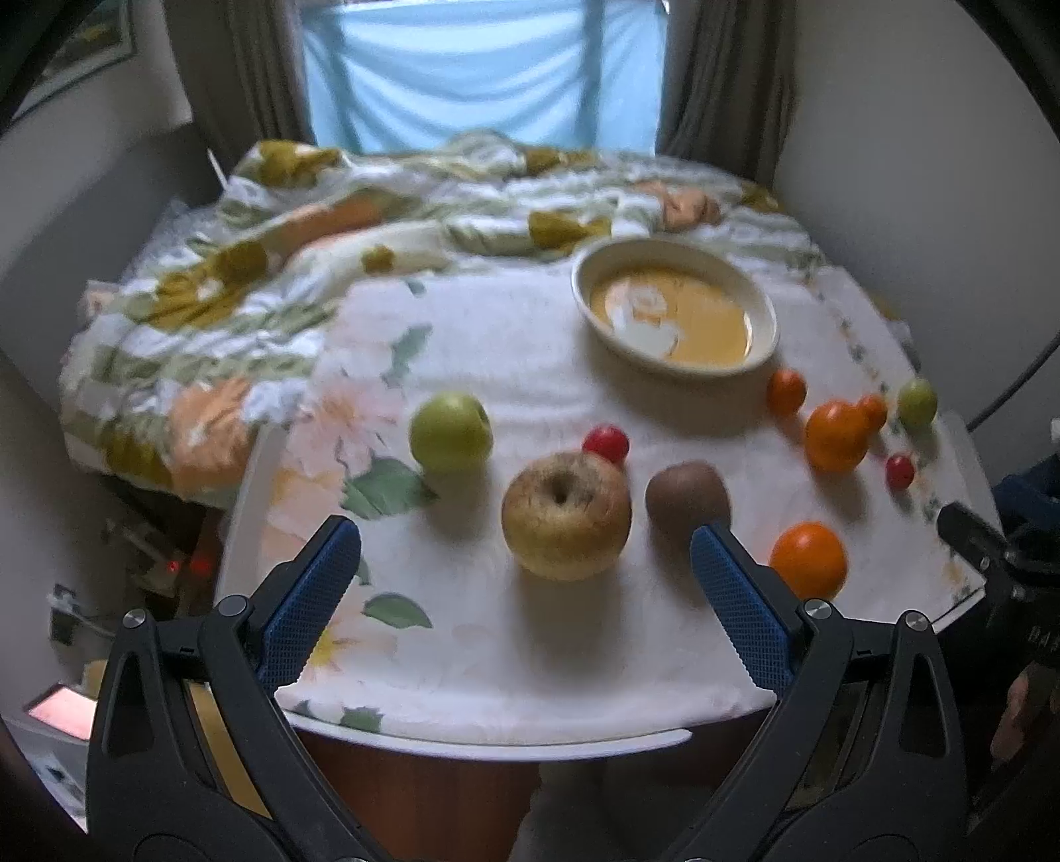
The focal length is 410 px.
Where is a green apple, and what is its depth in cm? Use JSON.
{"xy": [451, 431], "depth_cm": 24.3}
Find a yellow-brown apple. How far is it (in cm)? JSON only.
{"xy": [565, 516], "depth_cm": 19.5}
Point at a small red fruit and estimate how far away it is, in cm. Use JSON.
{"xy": [607, 443], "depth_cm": 26.3}
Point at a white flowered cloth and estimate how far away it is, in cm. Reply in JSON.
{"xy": [530, 630], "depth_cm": 21.2}
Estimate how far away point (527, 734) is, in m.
0.167
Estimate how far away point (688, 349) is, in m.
0.338
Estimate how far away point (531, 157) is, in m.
1.034
